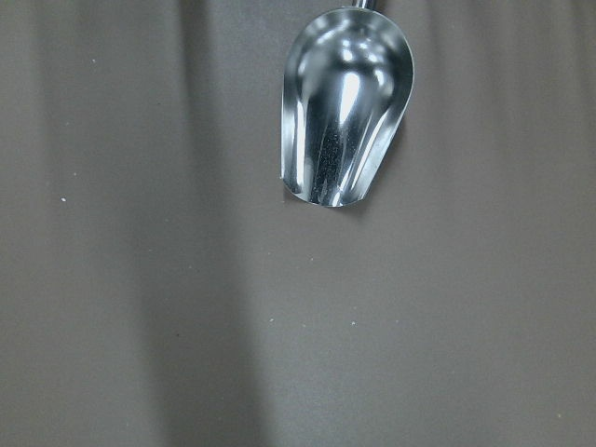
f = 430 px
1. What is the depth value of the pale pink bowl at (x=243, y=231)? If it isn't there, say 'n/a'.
n/a
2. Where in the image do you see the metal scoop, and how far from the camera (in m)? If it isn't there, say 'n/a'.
(x=345, y=106), 0.330 m
